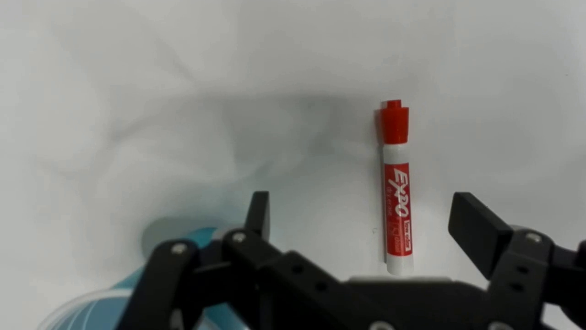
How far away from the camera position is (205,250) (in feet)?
0.382

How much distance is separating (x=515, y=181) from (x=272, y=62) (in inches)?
7.34

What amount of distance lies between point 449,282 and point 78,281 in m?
0.277

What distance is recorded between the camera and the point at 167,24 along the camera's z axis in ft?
0.746

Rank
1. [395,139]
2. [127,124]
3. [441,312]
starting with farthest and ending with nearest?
[127,124], [395,139], [441,312]

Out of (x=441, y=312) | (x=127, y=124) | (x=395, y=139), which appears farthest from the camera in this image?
(x=127, y=124)

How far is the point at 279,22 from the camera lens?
224 millimetres

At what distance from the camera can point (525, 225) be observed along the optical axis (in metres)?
0.237

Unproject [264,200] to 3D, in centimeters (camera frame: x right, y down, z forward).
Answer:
(-1.4, 1.5, 14.6)

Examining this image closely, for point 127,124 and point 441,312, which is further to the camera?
point 127,124

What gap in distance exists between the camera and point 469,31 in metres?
0.218

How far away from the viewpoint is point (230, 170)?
0.242 meters

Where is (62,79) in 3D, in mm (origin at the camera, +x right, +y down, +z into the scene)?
(-164, -60, 237)

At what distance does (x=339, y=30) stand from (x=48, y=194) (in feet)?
0.794

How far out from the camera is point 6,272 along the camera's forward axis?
0.868 feet

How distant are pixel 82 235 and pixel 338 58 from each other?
0.756 feet

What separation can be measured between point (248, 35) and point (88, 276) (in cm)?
22.0

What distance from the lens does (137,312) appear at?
82 mm

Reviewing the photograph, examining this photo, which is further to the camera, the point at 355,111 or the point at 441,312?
the point at 355,111

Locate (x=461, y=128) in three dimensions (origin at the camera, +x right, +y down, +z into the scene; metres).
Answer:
(0.113, -0.025, 0.229)

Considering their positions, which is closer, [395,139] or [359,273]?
[395,139]

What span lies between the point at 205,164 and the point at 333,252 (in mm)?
114

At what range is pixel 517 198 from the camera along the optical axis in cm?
23.5
